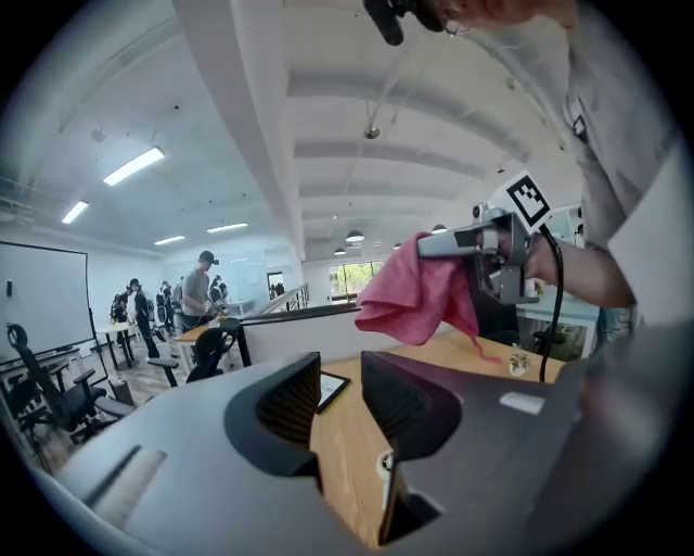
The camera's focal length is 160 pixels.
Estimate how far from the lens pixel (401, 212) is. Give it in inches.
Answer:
approximately 253.1 in
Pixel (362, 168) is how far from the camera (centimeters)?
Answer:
approximately 380.0 cm
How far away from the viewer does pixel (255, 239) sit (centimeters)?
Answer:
approximately 533.5 cm
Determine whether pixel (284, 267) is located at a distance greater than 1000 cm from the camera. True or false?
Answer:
false
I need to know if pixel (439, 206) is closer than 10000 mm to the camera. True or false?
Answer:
true
